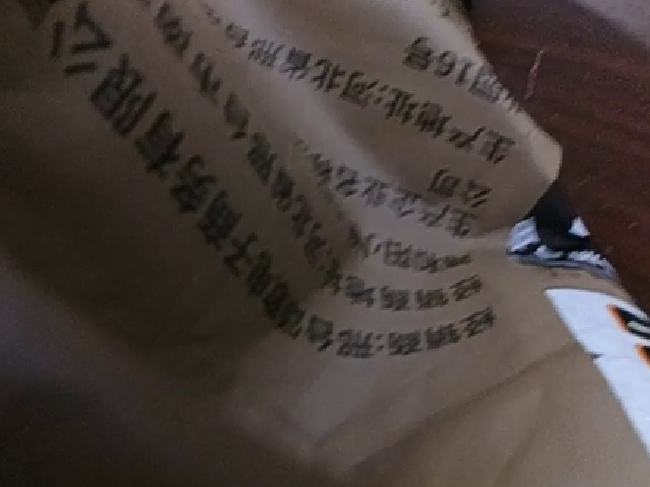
**Question:** I want to know how far point x=641, y=245 is from the camera.
**Answer:** 13.5 cm.

**Question:** Point x=594, y=68 and point x=644, y=66: distance?
**Answer:** 1.8 cm.

**Question:** How far off is point x=643, y=2 from whoever took this picture?
**Answer:** 12.5 cm.

**Question:** Point x=594, y=68 — depth?
**Answer:** 14.2 cm.

**Question:** Kindly provide the distance between point x=641, y=245 and point x=638, y=33.
**Answer:** 7.0 cm.

